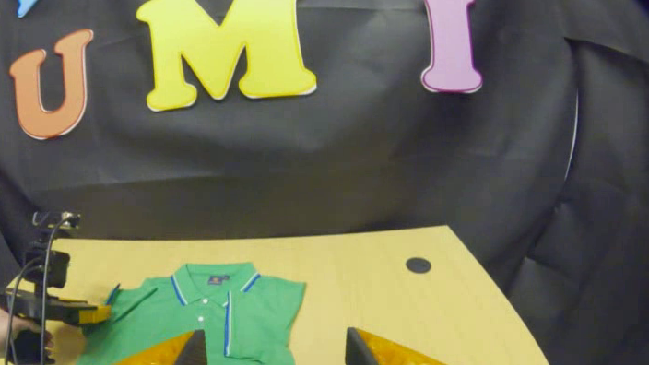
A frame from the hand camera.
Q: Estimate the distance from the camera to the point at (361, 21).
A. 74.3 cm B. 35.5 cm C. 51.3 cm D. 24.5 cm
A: C. 51.3 cm
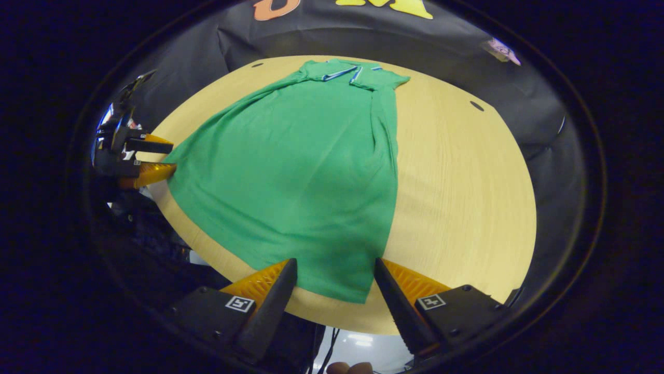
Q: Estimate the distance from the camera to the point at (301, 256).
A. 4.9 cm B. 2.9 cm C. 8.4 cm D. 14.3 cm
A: D. 14.3 cm
